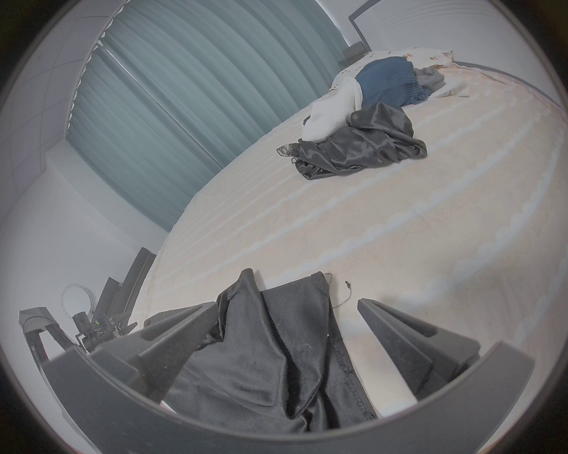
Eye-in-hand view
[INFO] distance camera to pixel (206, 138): 135.3 cm
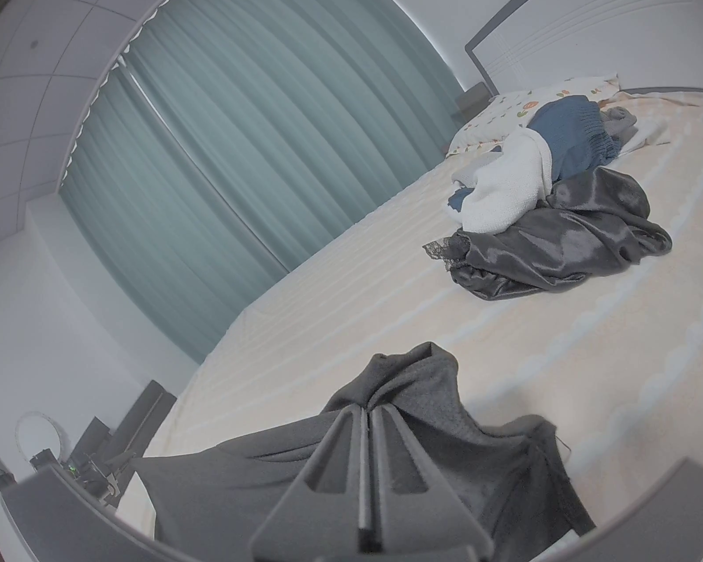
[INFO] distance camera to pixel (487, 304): 22.0 cm
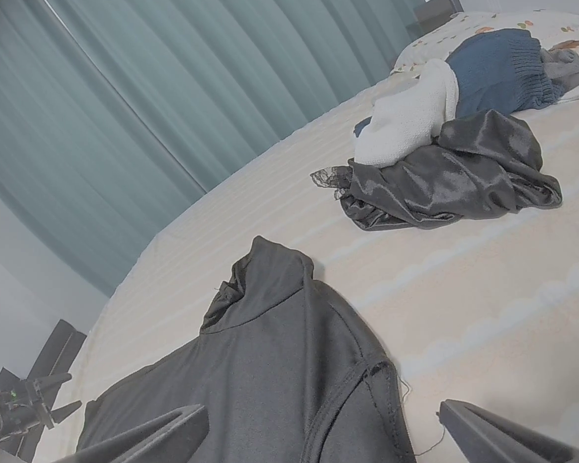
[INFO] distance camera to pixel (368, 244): 26.7 cm
